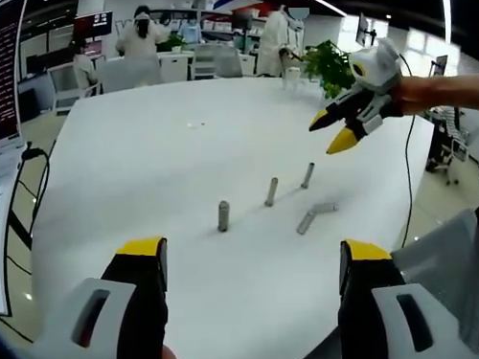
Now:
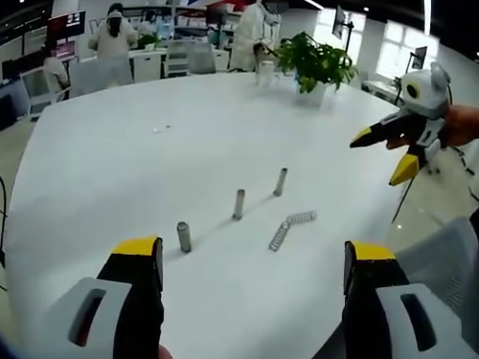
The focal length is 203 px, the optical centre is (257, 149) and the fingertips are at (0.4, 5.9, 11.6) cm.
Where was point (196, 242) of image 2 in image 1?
[232, 224]
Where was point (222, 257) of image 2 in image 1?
[255, 237]
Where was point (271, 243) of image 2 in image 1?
[298, 228]
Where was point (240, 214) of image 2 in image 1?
[272, 202]
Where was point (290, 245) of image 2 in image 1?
[315, 232]
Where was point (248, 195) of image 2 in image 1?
[279, 185]
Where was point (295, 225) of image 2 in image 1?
[320, 214]
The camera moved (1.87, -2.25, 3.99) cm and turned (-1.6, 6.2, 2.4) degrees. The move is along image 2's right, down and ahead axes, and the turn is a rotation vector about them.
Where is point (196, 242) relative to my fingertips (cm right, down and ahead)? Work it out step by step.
Same point in image 1: (232, 224)
Lens distortion: too large to triangulate
Depth by eye ≈ 26.0 cm
Right of the camera ≈ -8.7 cm
Down from the camera ≈ 13.3 cm
From the fingertips = (right, down, depth) - fingertips = (-8.7, 13.3, 26.0) - (0.4, 5.9, 11.6) = (-9.1, 7.4, 14.4) cm
Between the fingers? no
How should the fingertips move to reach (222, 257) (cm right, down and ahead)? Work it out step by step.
Same point in image 1: (255, 237)
Lens distortion: too large to triangulate
Depth by eye ≈ 24.8 cm
Right of the camera ≈ -4.8 cm
Down from the camera ≈ 14.8 cm
From the fingertips = (right, down, depth) - fingertips = (-4.8, 14.8, 24.8) - (0.4, 5.9, 11.6) = (-5.2, 8.9, 13.2) cm
Between the fingers? no
